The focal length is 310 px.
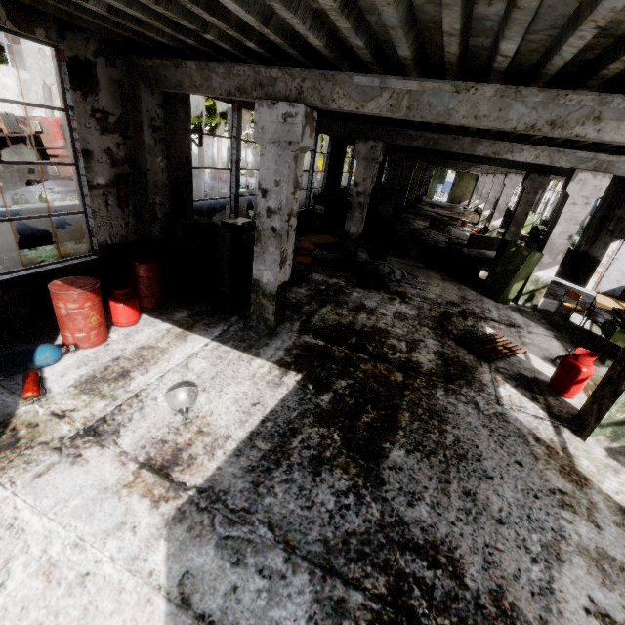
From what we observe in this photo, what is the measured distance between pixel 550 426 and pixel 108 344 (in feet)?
24.2

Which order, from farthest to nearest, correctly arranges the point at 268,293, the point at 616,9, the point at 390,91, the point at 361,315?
the point at 361,315 → the point at 268,293 → the point at 390,91 → the point at 616,9

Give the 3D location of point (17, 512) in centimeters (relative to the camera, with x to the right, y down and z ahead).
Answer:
(-275, 186, 291)

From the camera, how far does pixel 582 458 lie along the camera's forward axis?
4.51 meters

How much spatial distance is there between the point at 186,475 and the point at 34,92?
97.1 ft

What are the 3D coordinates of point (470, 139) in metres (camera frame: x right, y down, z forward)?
(4.41, -4.84, 8.73)

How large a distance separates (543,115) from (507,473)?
443cm

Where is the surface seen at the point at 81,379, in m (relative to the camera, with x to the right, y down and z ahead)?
(-3.31, 0.96, 4.48)

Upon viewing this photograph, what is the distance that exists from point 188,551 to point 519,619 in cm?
297

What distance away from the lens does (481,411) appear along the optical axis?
5.11 m

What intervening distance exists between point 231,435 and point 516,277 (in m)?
9.33

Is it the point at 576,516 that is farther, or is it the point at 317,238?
the point at 317,238

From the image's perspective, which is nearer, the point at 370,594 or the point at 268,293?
the point at 370,594

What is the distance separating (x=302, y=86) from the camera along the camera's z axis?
4.50 meters

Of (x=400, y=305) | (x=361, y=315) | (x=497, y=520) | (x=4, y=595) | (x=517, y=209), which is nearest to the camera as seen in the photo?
(x=4, y=595)

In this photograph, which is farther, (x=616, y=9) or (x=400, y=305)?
(x=400, y=305)

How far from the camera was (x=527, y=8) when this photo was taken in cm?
231

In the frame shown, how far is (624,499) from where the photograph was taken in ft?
13.1

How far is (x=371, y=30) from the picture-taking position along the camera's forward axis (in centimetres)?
355

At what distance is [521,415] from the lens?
203 inches

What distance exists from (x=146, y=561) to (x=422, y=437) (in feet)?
11.4

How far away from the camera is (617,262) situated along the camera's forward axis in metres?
12.1

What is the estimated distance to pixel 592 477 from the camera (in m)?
4.23
